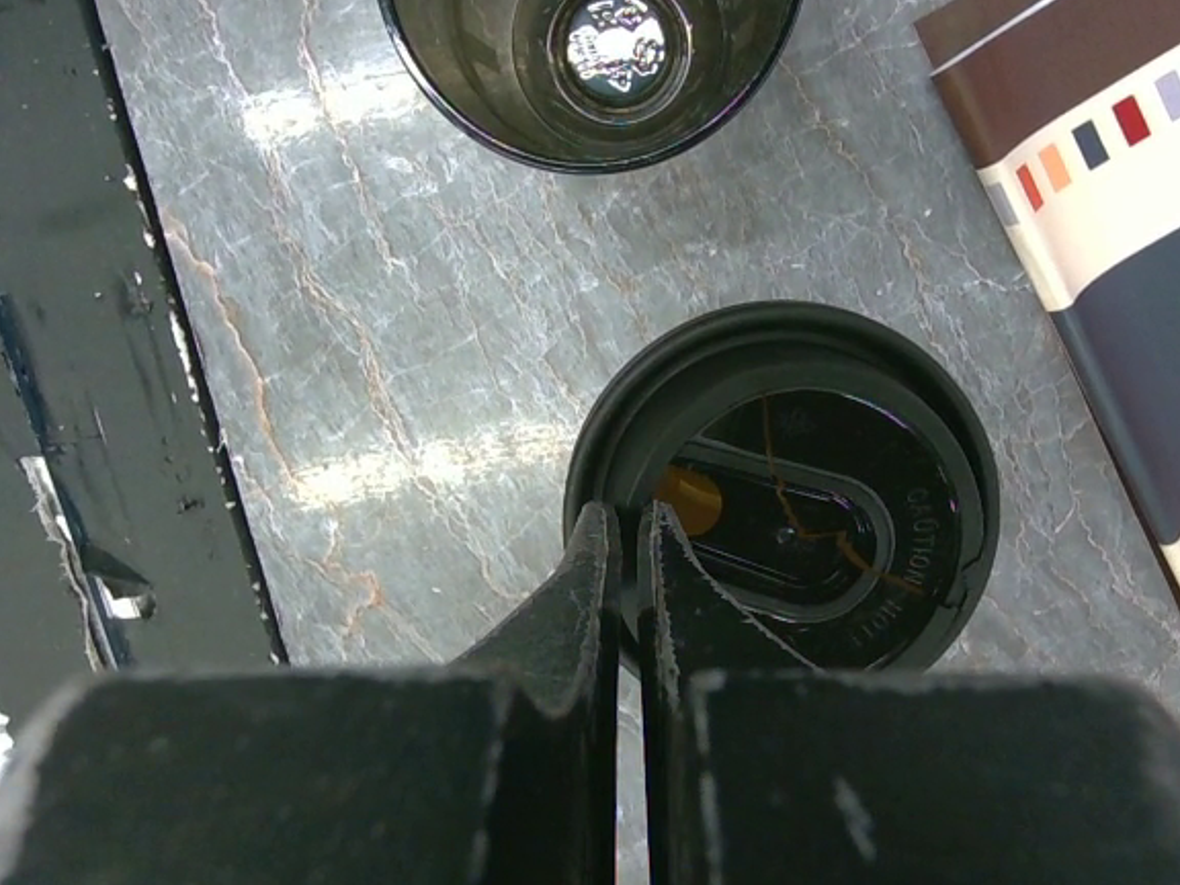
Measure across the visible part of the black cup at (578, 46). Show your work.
True size: about 7.9 cm
Opposite edges: (398, 46), (781, 46)
Apparent size = 781 - 398 = 383 px
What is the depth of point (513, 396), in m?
0.28
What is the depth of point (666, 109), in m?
0.25
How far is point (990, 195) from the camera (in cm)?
24.8
